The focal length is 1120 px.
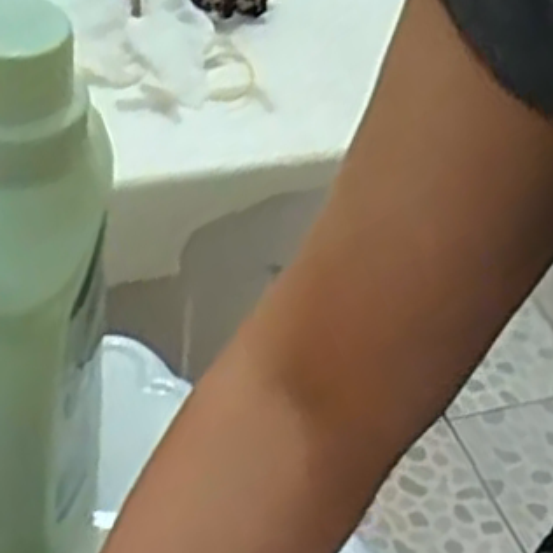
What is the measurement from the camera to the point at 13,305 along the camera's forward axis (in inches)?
16.58

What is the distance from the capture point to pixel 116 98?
0.79 m

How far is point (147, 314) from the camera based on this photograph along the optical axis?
2.586 ft

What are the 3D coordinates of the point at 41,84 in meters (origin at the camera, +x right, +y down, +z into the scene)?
(-0.087, -0.070, 0.409)

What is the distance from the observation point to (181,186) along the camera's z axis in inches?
29.11

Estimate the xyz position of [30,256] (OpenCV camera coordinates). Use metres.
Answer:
(-0.093, -0.008, 0.420)

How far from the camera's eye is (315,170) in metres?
0.78

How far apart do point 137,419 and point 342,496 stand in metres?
0.31

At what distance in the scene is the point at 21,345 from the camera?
1.435 feet

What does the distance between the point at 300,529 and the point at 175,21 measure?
0.57m

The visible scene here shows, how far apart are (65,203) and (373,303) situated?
0.13 meters

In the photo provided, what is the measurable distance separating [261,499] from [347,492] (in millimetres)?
36

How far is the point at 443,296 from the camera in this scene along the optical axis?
14.45 inches

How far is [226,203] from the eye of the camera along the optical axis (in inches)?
30.09

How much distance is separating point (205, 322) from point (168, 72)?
18.8 centimetres

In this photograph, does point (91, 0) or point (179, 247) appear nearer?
point (179, 247)

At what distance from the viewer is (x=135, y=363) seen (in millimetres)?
683

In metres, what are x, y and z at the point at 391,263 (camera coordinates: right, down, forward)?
(0.035, -0.004, 0.349)

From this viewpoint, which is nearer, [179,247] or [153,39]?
[179,247]

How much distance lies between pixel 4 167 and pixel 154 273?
36.1cm
